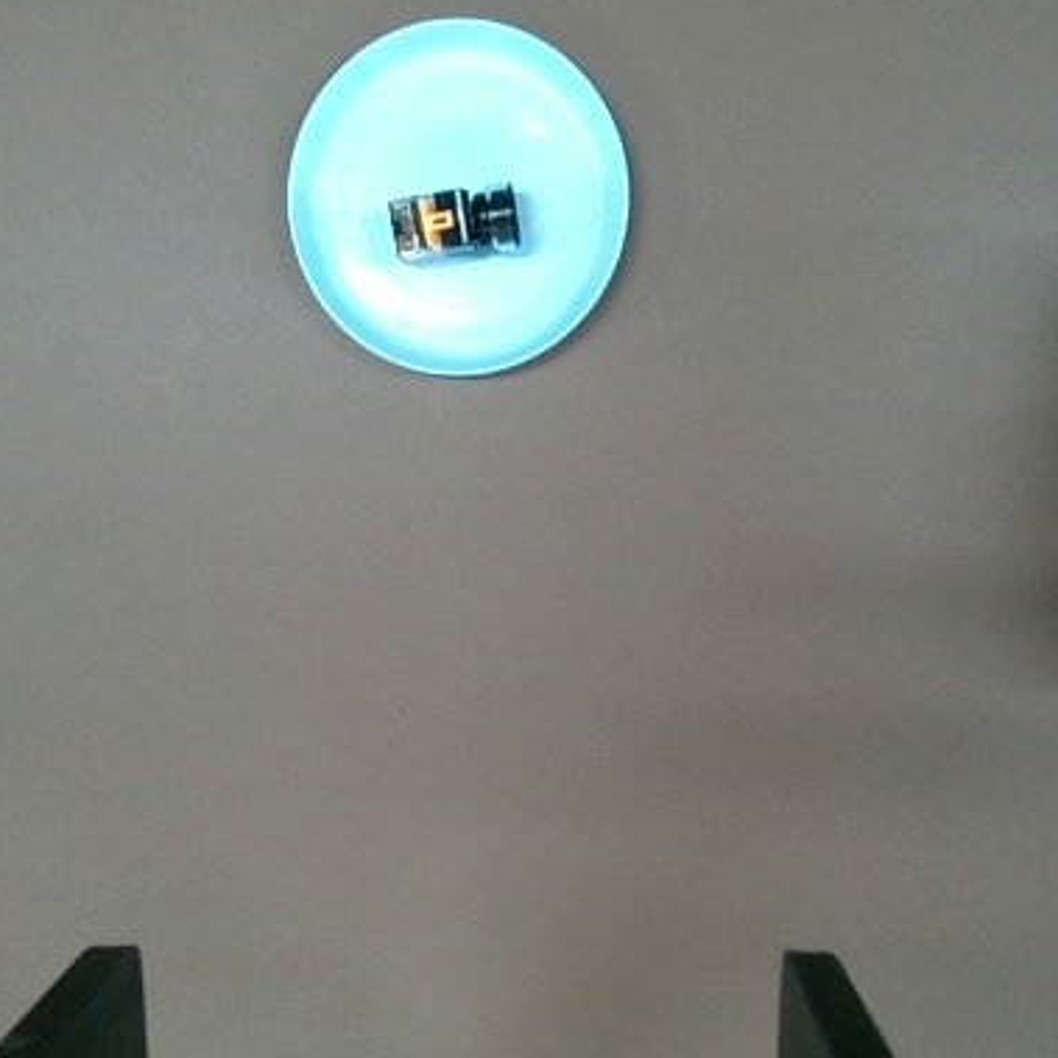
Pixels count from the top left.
(1) Looking at the picture, what's the actual width of the light blue plate? Answer in a sentence.
Solution: I'd say 18.6 cm.
(2) what is distance of the light blue plate to the camera
Tell me briefly.
Solution: Roughly 58.4 cm.
